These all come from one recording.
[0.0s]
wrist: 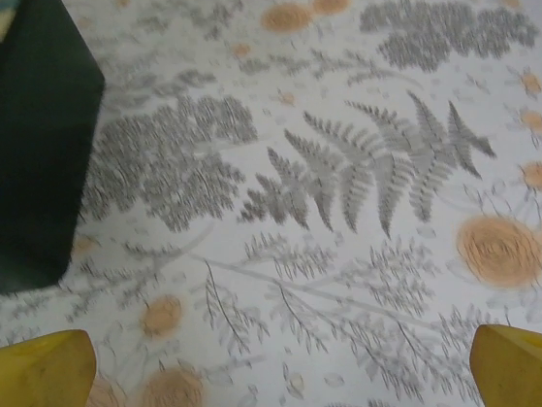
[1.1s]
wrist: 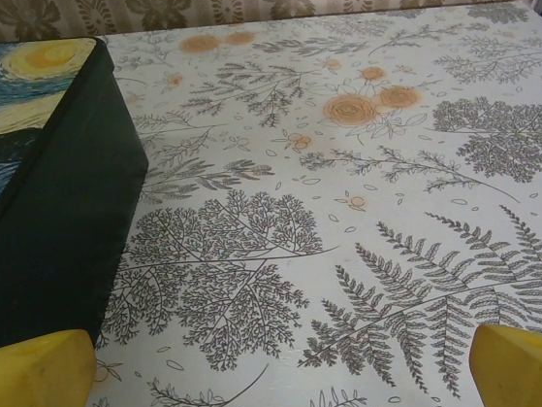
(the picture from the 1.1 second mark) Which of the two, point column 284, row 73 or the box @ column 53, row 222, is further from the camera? point column 284, row 73
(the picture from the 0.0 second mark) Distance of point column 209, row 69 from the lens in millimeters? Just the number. 286
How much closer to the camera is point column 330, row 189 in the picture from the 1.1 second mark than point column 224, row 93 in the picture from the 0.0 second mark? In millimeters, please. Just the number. 38
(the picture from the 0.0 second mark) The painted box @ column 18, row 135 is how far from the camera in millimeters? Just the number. 180
